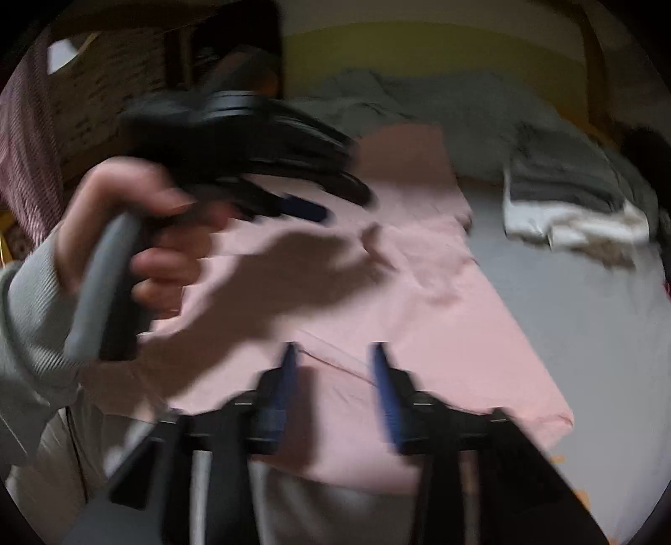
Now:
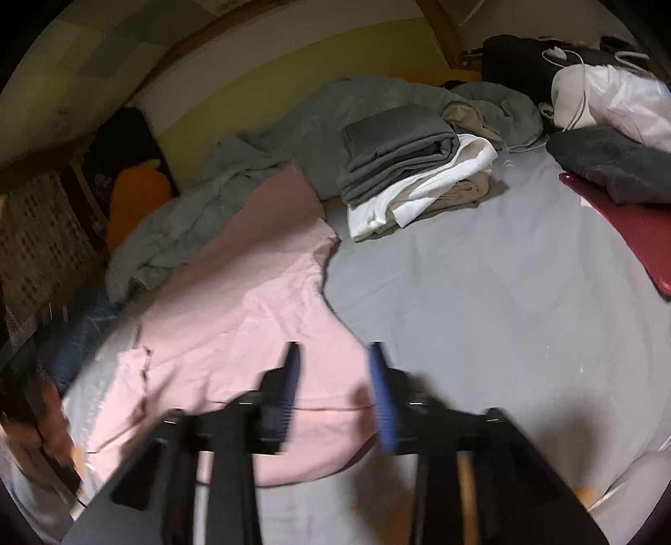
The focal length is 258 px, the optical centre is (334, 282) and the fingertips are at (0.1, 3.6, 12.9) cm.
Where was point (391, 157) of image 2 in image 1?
[571, 180]
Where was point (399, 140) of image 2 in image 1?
[578, 168]
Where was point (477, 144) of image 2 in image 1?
[635, 217]
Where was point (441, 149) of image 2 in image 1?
[610, 201]
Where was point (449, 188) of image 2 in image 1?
[601, 241]
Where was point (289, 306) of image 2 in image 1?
[433, 265]
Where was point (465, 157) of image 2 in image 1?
[622, 222]
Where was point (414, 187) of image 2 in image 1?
[578, 219]
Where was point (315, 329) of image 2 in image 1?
[473, 306]
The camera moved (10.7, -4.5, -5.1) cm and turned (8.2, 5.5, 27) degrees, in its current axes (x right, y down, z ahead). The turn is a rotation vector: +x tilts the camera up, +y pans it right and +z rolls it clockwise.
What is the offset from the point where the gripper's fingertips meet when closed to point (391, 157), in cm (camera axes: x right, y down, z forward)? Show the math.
In image 1: (571, 180)
Lens distortion: too large to triangulate
Estimated depth ≈ 27.0 cm
Right of the camera ≈ 6.6 cm
Down from the camera ≈ -14.5 cm
Offset = (right, down, depth) − fingertips = (6.6, -14.5, 27.0) − (0.1, 3.6, 12.9) = (6.5, -18.1, 14.1) cm
Is that point where the fingertips would close? no
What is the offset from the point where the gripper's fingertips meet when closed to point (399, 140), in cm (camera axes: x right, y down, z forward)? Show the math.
In image 1: (578, 168)
Lens distortion: too large to triangulate
Estimated depth ≈ 26.6 cm
Right of the camera ≈ 7.7 cm
Down from the camera ≈ -17.0 cm
Offset = (right, down, depth) − fingertips = (7.7, -17.0, 26.6) − (0.1, 3.6, 12.9) = (7.6, -20.6, 13.7) cm
Is that point where the fingertips would close? no
